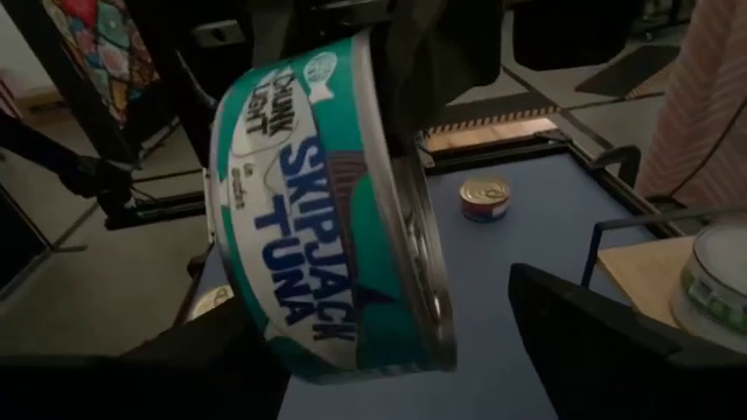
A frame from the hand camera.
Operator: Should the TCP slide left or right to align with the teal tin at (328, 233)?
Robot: left
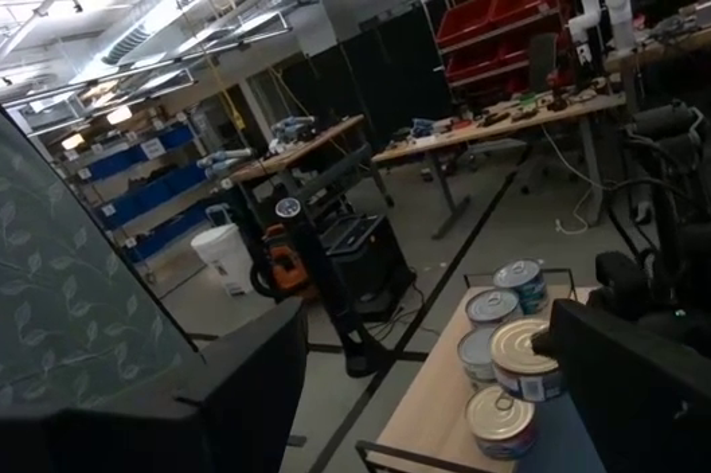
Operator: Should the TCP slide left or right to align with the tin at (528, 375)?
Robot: right
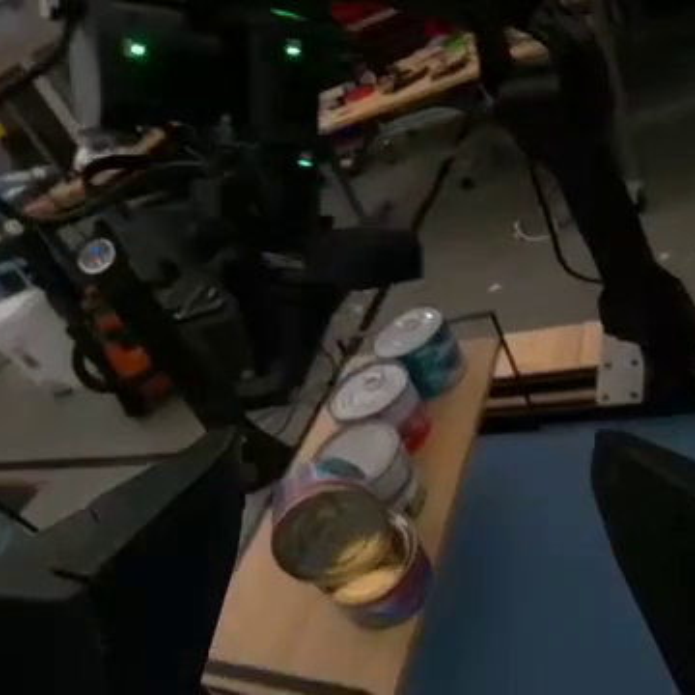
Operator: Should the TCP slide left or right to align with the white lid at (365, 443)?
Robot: left
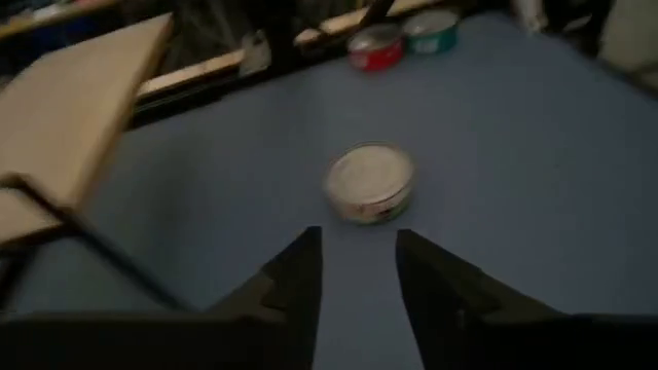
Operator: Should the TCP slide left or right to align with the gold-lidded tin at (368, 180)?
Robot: right
